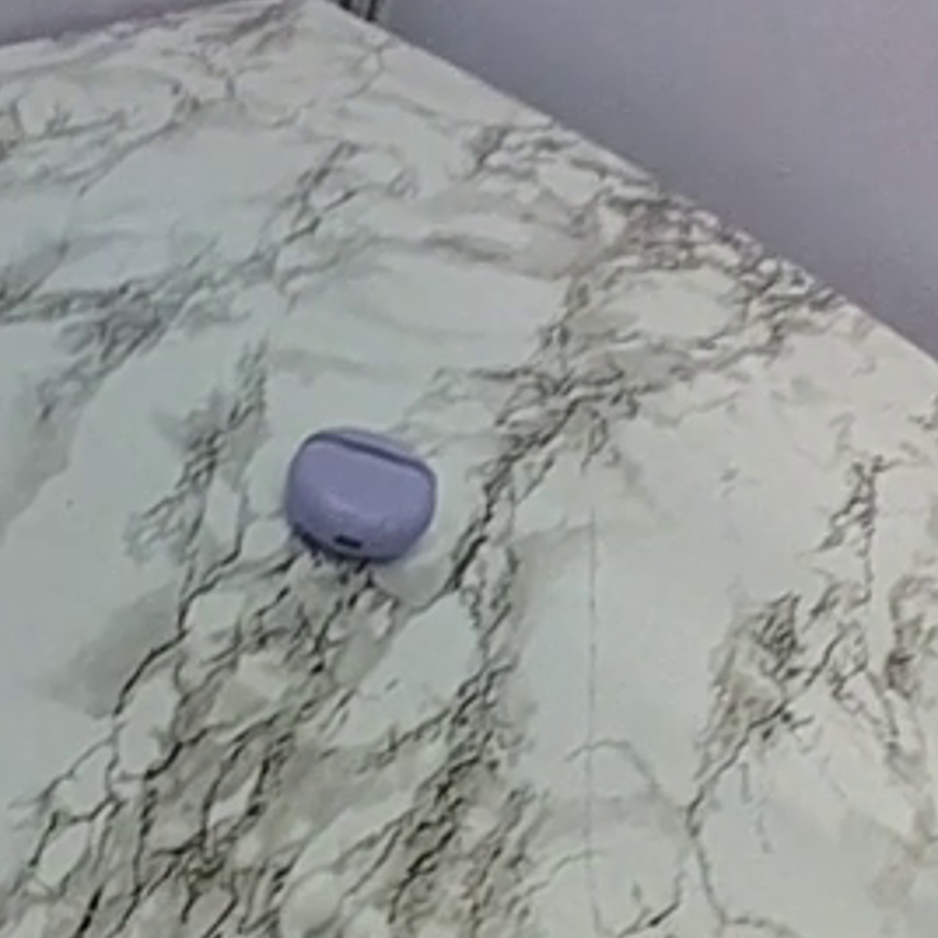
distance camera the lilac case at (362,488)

37.4 cm

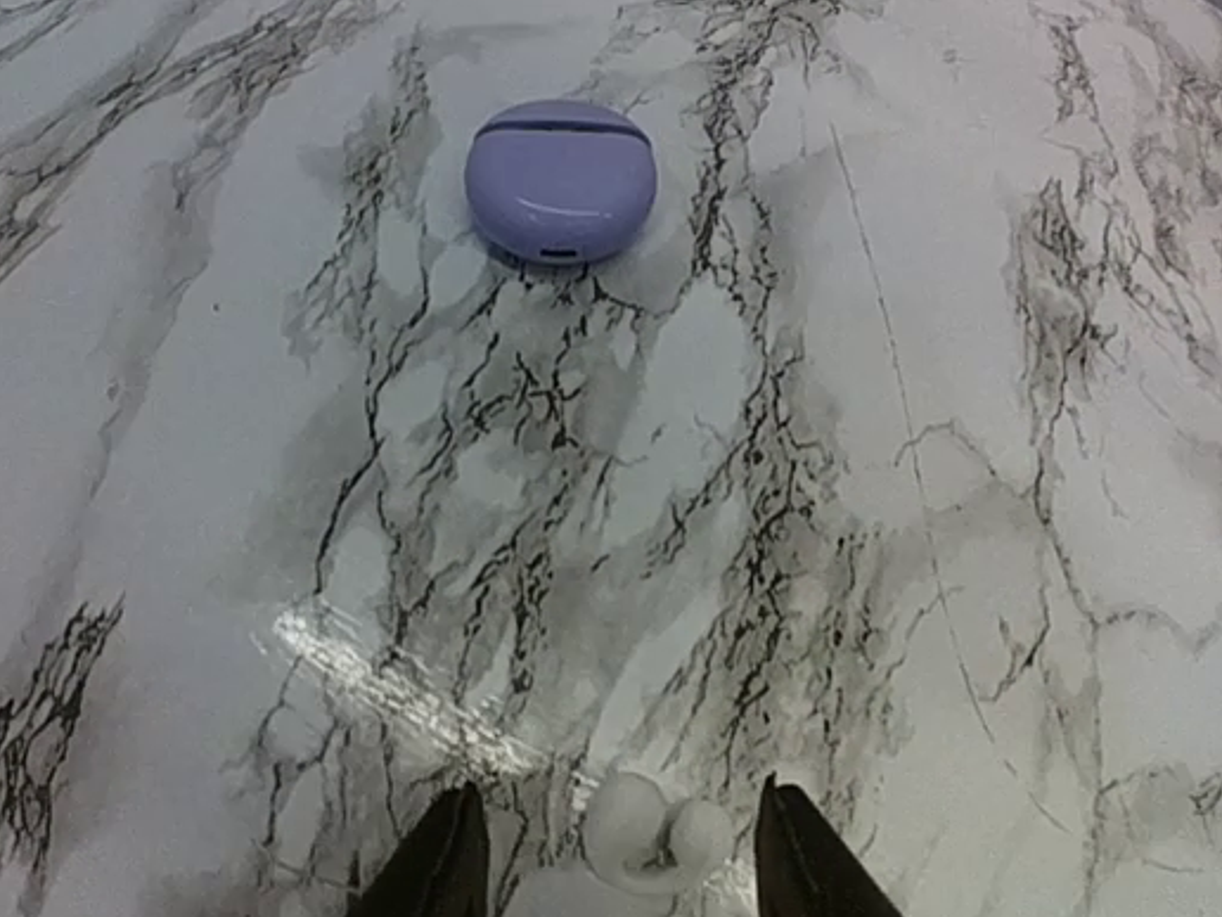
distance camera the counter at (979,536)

17.6 cm

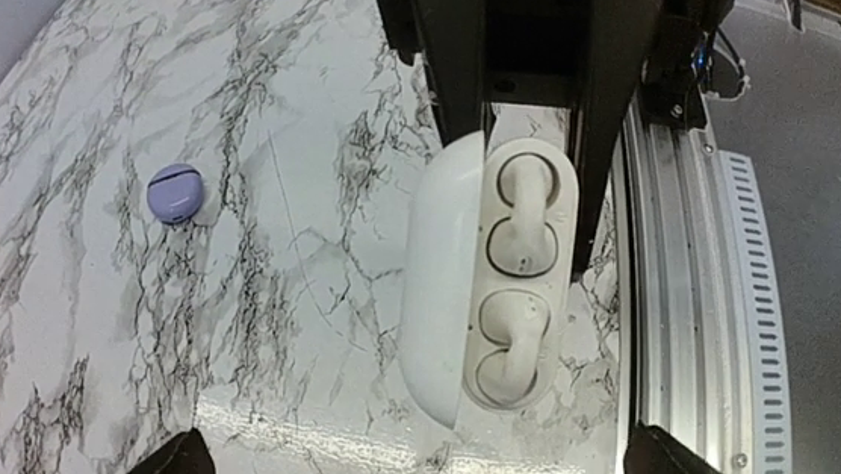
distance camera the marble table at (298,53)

48.5 cm

